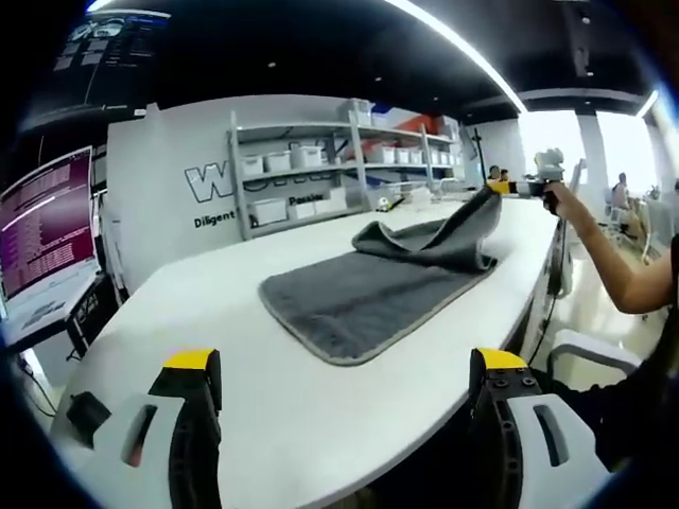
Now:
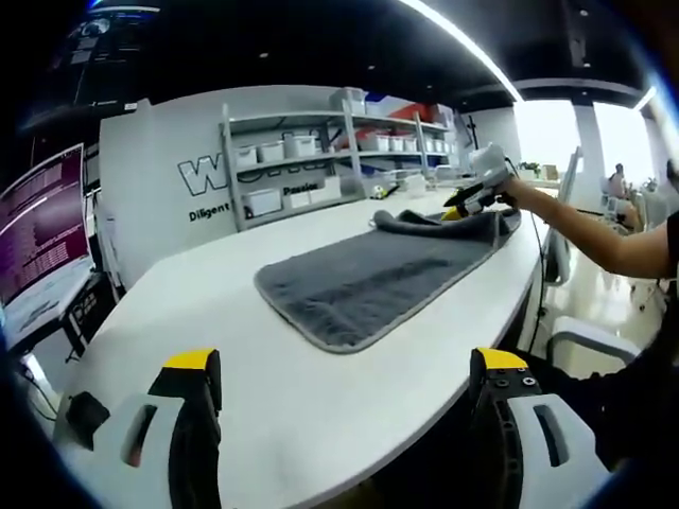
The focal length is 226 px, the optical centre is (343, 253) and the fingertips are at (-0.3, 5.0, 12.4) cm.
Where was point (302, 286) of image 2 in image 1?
[307, 298]
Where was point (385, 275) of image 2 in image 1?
[389, 289]
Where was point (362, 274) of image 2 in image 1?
[366, 287]
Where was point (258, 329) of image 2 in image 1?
[261, 339]
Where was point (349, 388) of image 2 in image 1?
[350, 399]
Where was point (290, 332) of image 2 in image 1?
[293, 343]
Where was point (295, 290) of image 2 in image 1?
[299, 302]
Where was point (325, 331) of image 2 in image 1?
[328, 343]
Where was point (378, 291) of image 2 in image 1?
[381, 304]
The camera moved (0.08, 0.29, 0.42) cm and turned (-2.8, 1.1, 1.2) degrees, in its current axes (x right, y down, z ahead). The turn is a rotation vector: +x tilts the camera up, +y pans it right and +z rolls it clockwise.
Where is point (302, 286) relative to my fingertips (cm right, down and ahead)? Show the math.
Match in image 1: (307, 298)
Lens distortion: small
Without the rotation = (307, 298) rotated by (2.8, -1.1, -1.2) degrees = (304, 288)
Shift in x = 304 − 302 = 2 px, too small to triangulate
Depth by eye ≈ 32.8 cm
Right of the camera ≈ -6.0 cm
Down from the camera ≈ 5.0 cm
Offset = (right, down, depth) − fingertips = (-6.0, 5.0, 32.8) − (-0.3, 5.0, 12.4) = (-5.7, 0.0, 20.4) cm
Between the fingers? no
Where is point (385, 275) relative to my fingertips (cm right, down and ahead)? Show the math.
Match in image 1: (389, 289)
Lens distortion: small
Without the rotation = (389, 289) rotated by (2.8, -1.1, -1.2) degrees = (385, 277)
Shift in y = 277 − 275 = 2 px, too small to triangulate
Depth by eye ≈ 31.7 cm
Right of the camera = (x − centre x) × depth / focal length = (385 − 343) × 31.7 / 226 = 5.9 cm
Down from the camera = (y − centre y) × depth / focal length = (275 − 253) × 31.7 / 226 = 3.1 cm
Offset = (right, down, depth) − fingertips = (5.9, 3.1, 31.7) − (-0.3, 5.0, 12.4) = (6.2, -1.9, 19.3) cm
Between the fingers? no
